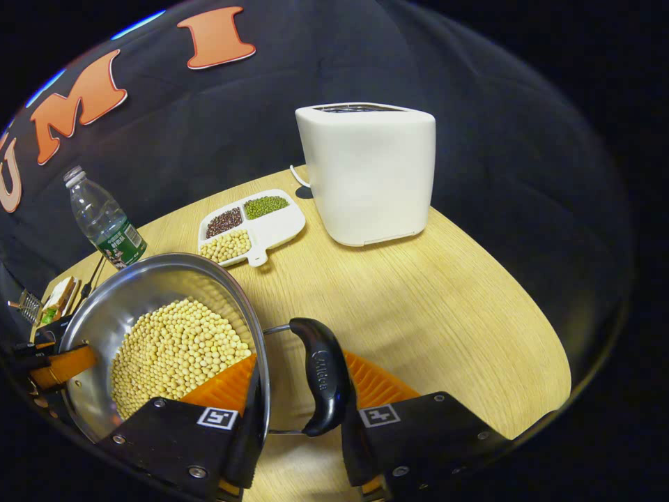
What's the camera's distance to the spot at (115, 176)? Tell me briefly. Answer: Roughly 12.6 inches from the viewpoint.
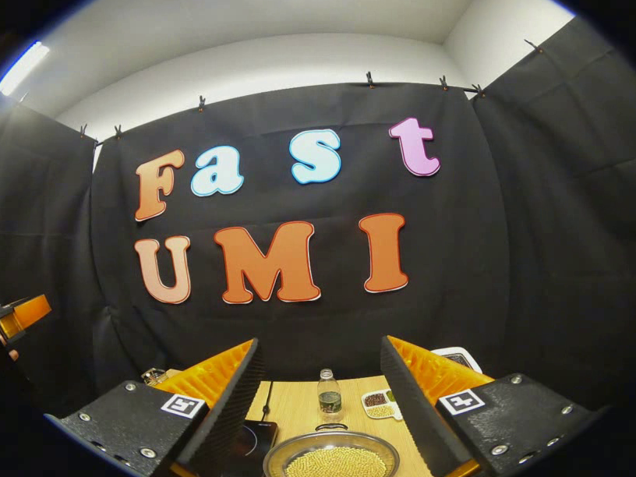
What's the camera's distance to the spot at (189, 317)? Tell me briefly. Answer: Roughly 32.6 inches from the viewpoint.
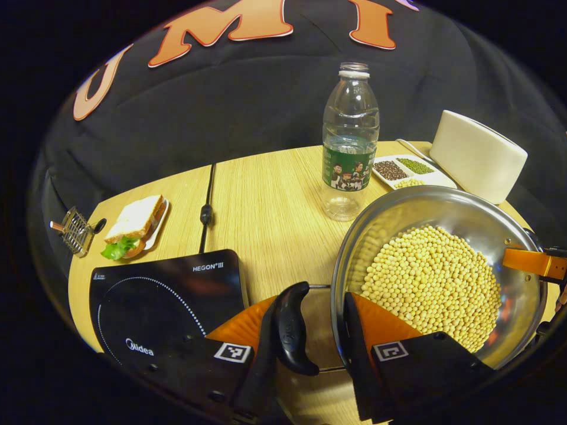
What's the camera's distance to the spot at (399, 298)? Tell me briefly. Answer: Roughly 5.6 inches from the viewpoint.
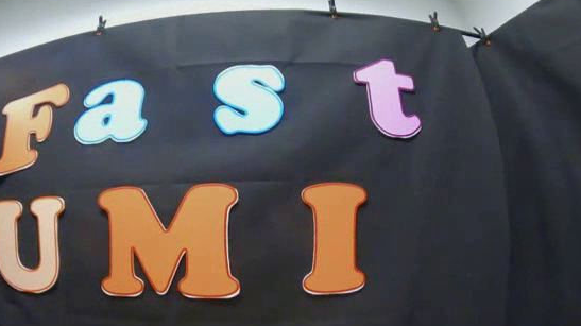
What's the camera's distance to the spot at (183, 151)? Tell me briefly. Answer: Roughly 32.7 inches from the viewpoint.
